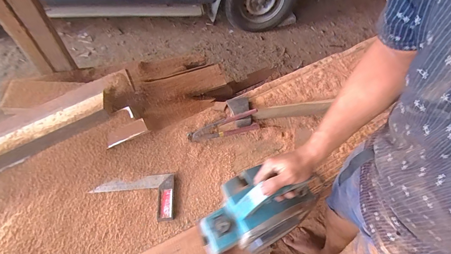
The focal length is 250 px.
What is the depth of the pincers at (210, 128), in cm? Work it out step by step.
Endpoints: (189, 140), (256, 123)
Actual size: about 20.9 cm
Apparent size = sqrt((256 - 189)^2 + (140 - 123)^2) = 69 px
Distance from the camera = focal length * actual size / apparent size = 250 * 20.9 / 69 = 75.7 cm
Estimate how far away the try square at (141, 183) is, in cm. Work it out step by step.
Endpoints: (88, 192), (174, 183)
Actual size: about 22.3 cm
Apparent size = sqrt((174 - 88)^2 + (192 - 183)^2) = 86 px
Distance from the camera = focal length * actual size / apparent size = 250 * 22.3 / 86 = 64.8 cm
